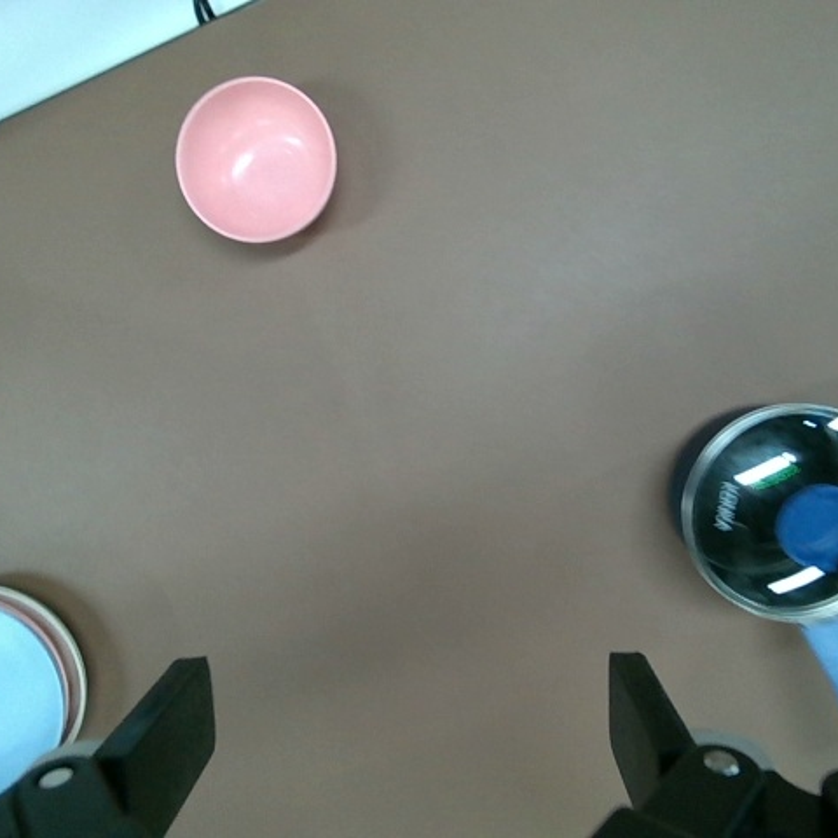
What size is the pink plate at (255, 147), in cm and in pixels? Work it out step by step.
Actual size ≈ 13.8 cm
Edges: (256, 77), (256, 241)
Apparent size = 241 - 77 = 164 px
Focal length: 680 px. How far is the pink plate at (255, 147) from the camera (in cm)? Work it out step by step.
Depth = focal length · actual size / apparent size = 680 · 13.8 / 164 = 57.2 cm
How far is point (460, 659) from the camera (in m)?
0.64
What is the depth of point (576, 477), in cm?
61.3
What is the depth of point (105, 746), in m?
0.12
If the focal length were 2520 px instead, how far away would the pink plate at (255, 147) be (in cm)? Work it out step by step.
Depth = focal length · actual size / apparent size = 2520 · 13.8 / 164 = 212.0 cm
